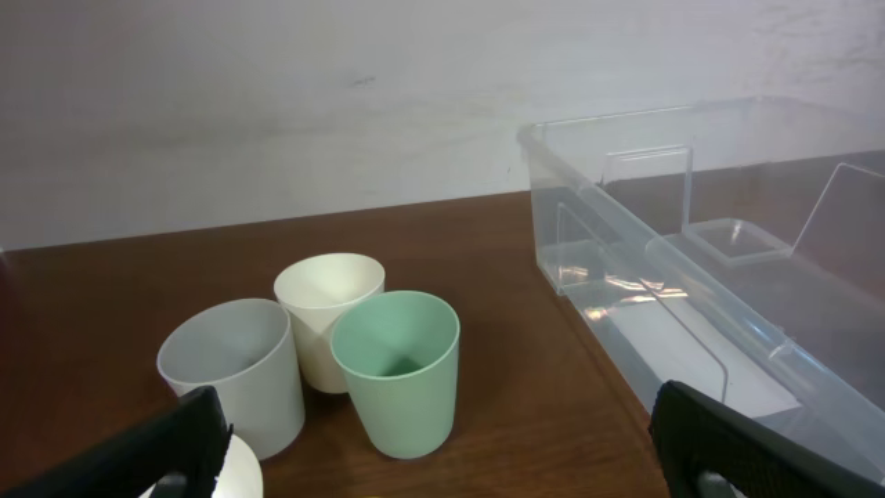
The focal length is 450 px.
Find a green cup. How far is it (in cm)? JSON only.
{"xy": [397, 331], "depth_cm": 30.5}
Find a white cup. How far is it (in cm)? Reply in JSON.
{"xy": [228, 350], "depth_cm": 30.5}
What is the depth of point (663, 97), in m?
0.602
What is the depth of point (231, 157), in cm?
58.5
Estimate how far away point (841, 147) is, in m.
0.383
